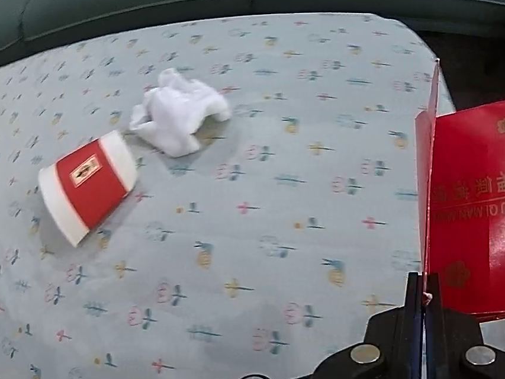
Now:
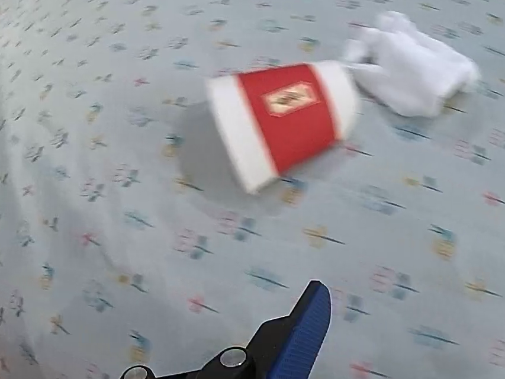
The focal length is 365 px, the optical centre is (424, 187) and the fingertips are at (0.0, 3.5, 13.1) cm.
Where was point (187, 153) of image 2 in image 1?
[43, 228]
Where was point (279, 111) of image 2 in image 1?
[79, 182]
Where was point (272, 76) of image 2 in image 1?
[74, 156]
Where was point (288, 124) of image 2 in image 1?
[86, 190]
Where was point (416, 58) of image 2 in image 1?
[171, 107]
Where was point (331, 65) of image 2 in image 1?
[111, 134]
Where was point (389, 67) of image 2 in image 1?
[158, 120]
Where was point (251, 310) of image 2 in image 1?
[90, 333]
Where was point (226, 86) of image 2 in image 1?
[48, 173]
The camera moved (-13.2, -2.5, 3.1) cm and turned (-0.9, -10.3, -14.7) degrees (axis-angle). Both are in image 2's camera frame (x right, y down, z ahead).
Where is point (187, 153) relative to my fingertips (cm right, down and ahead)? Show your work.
Same point in image 1: (43, 228)
Lens distortion: too large to triangulate
Depth ≈ 20.6 cm
Right of the camera ≈ -15.7 cm
Down from the camera ≈ -2.3 cm
From the fingertips = (right, down, depth) - fingertips = (-15.7, -2.3, 20.6) - (0.0, 3.5, 13.1) = (-15.7, -5.8, 7.5) cm
Would closing now pinch that exact spot? no
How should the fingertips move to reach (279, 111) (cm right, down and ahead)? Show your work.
Same point in image 1: (79, 182)
Lens distortion: too large to triangulate
Depth ≈ 19.4 cm
Right of the camera ≈ -8.3 cm
Down from the camera ≈ -4.4 cm
From the fingertips = (right, down, depth) - fingertips = (-8.3, -4.4, 19.4) - (0.0, 3.5, 13.1) = (-8.3, -7.9, 6.3) cm
Would closing now pinch that exact spot? no
